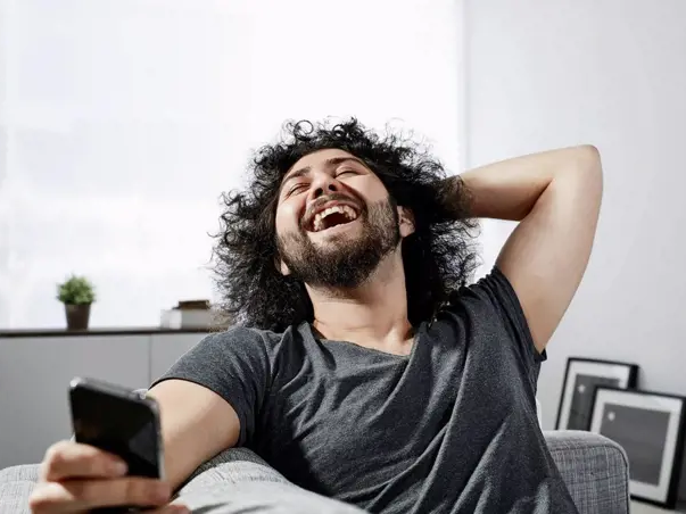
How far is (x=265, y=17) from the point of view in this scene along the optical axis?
16.8 feet

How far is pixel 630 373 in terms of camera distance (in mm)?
4038

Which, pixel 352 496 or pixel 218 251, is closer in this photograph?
pixel 352 496

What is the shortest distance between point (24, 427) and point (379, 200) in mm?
2682

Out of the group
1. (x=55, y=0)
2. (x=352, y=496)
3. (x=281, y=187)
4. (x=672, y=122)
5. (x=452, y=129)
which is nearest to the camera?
(x=352, y=496)

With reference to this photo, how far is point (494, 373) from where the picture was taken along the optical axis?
1.54m

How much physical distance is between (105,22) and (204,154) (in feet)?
2.85

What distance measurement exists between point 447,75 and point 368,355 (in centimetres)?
414

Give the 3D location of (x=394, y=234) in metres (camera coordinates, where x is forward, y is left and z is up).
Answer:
(1.88, -0.11, 0.05)

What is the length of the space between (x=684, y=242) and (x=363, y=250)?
2.47 m

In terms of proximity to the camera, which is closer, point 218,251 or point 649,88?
point 218,251

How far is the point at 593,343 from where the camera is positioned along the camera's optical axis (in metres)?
4.38

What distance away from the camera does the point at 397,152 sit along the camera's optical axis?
2.22 metres

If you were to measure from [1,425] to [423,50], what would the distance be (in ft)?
10.7

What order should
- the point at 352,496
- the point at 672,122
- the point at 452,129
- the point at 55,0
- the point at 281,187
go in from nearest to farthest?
the point at 352,496
the point at 281,187
the point at 672,122
the point at 55,0
the point at 452,129

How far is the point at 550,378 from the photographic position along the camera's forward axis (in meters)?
4.67

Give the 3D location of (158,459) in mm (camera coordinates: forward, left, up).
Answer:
(871, 182, -201)

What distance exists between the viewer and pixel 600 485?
1671 mm

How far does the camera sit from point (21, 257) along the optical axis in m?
4.48

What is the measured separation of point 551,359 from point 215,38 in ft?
8.51

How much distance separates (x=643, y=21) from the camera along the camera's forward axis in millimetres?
4061

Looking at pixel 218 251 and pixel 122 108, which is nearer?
pixel 218 251

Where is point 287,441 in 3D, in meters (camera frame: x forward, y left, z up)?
(1.47, 0.09, -0.31)
